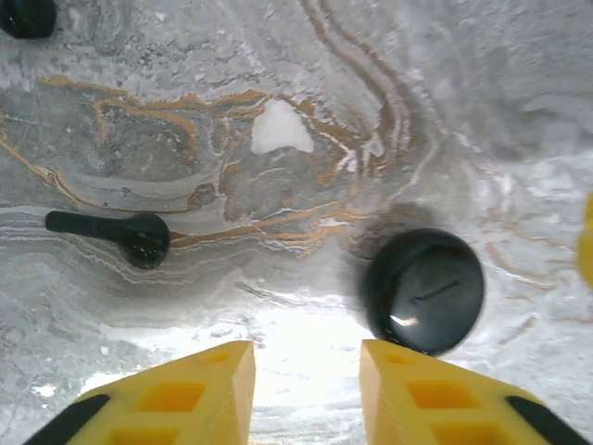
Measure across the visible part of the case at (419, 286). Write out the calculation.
Actual span ≈ 4.5 cm
Edges: (367, 269), (481, 308)
Span in the image = √((481 − 367)² + (308 − 269)²) = 120 px
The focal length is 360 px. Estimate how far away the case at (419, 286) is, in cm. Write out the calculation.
Distance from the camera = focal length × actual span ÷ span in the image = 360 × 4.5 ÷ 120 = 13.5 cm
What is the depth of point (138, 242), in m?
0.102
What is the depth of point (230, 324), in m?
0.126
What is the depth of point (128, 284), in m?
0.113
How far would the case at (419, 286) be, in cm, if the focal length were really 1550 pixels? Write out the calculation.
Distance from the camera = focal length × actual span ÷ span in the image = 1550 × 4.5 ÷ 120 = 58.1 cm
